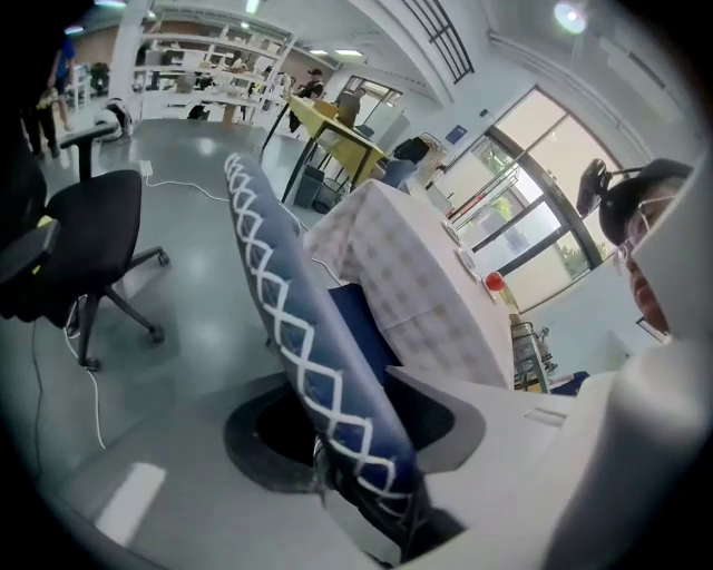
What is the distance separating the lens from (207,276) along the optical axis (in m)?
0.709

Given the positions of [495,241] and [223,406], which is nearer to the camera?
[223,406]

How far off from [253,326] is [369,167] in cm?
157.9

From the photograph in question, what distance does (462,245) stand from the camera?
73.4cm

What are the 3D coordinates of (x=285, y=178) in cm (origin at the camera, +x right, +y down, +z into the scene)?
(-72.7, -112.2, 152.7)

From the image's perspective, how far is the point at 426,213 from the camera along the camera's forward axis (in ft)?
1.946

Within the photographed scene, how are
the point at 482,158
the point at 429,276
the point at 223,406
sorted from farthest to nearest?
the point at 482,158 > the point at 223,406 > the point at 429,276

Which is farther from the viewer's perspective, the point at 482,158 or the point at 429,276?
the point at 482,158

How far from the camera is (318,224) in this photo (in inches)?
21.60

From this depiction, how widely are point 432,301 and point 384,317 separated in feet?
0.549

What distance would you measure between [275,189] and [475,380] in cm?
182.7

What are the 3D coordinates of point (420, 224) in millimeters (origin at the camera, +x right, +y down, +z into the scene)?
(186, -174, 447)

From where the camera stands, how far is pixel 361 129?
165.2 centimetres

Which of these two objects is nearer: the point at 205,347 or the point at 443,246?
the point at 443,246

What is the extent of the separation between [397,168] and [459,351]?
1978 millimetres

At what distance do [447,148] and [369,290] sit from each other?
4.317 metres

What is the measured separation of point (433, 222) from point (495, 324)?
423 millimetres

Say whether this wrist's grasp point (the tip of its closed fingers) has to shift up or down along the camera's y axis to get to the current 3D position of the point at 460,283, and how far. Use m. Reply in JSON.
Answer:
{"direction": "up", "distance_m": 0.058}

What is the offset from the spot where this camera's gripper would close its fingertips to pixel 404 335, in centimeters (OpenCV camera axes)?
(13.9, 9.6, 36.5)

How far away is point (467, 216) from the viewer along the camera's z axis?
343.2 centimetres

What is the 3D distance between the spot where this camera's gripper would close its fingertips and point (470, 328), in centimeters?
34.9

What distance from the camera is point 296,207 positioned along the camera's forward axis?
1.375m

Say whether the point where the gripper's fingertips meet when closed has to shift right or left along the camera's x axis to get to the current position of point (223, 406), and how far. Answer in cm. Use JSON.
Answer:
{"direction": "left", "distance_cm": 54.9}

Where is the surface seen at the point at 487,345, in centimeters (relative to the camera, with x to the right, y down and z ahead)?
(30.6, 14.0, 31.9)

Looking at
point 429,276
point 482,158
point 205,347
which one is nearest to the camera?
point 429,276

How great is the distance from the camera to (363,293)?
55.9cm

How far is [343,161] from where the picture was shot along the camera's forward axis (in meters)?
1.567
